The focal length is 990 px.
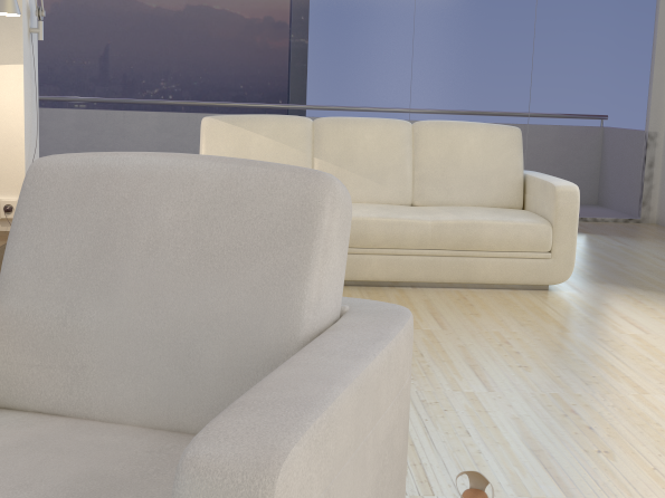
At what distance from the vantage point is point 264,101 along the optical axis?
1481cm

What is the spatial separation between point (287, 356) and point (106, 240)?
408mm

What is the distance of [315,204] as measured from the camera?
1.74 meters

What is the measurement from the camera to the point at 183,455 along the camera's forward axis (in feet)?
3.81

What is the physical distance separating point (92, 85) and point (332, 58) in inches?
223

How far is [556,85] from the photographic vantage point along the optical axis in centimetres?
824

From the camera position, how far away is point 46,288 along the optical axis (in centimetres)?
181

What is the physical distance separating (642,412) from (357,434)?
2.03 metres

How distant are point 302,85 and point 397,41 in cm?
85

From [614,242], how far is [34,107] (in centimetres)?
410

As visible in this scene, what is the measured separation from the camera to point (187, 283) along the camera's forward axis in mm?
1738

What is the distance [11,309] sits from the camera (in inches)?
72.0

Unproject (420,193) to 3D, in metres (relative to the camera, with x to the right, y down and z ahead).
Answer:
(0.50, -0.32, 5.67)

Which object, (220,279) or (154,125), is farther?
(154,125)

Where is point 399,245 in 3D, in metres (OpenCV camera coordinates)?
(0.35, -0.02, 5.13)

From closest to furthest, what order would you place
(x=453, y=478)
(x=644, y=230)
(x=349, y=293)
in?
(x=453, y=478) → (x=349, y=293) → (x=644, y=230)

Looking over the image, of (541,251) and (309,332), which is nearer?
(309,332)

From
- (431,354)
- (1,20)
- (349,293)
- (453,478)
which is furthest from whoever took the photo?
(1,20)

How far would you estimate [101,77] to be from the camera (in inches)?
507

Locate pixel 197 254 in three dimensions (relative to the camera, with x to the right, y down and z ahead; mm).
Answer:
(-239, 9, 1749)

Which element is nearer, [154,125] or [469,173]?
[469,173]

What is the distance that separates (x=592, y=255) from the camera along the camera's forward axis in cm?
655

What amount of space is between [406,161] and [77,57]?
8.07 meters
